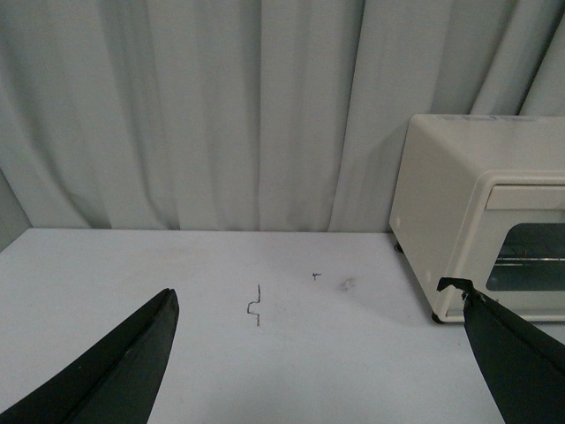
(1) Which way should I jog the tool to line it up with the oven seen at x=481, y=221, left or right?
Solution: Right.
(2) Is the gripper going to be short of the oven seen at x=481, y=221 even after moving 40 centimeters in the direction it points? Answer yes or no.
Solution: No.
